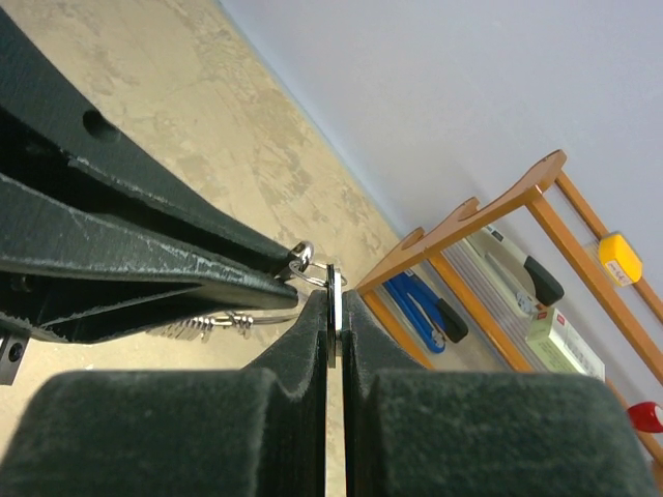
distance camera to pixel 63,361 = 0.370 m.
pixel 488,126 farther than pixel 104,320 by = 0.425 m.
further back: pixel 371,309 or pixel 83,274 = Pixel 371,309.
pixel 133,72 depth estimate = 0.537 m.
